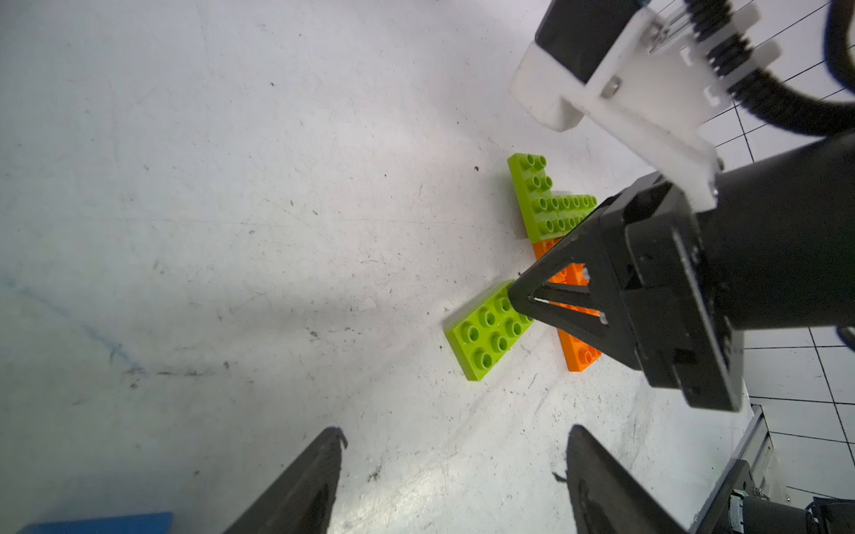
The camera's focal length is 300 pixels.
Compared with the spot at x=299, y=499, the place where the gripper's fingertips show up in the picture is higher.
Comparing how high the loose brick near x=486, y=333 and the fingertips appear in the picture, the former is higher.
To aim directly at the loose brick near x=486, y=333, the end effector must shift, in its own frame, down.
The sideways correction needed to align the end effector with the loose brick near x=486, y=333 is 27 mm to the right.
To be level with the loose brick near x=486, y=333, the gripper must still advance 77 mm.
